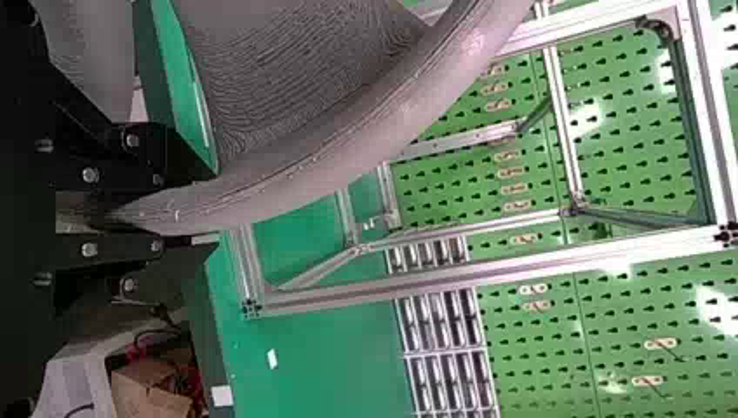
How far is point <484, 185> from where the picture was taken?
About 1120 mm
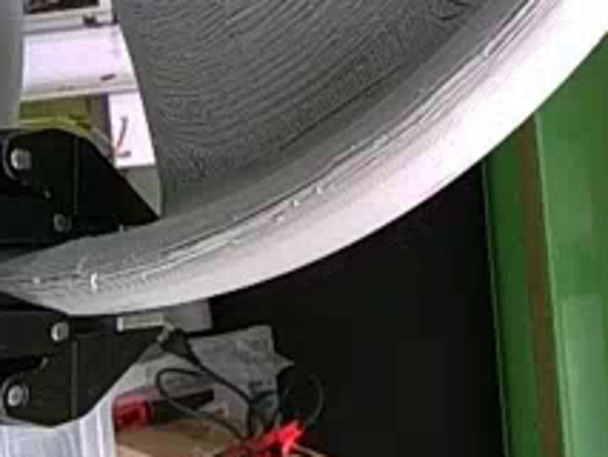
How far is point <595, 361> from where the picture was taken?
About 387 mm
